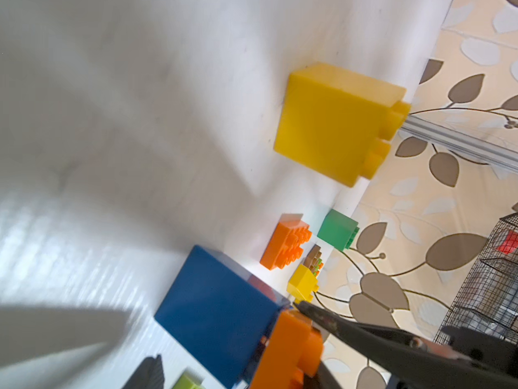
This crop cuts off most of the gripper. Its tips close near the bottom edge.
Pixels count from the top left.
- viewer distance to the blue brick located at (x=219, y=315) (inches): 4
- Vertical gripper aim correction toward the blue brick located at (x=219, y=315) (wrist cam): up
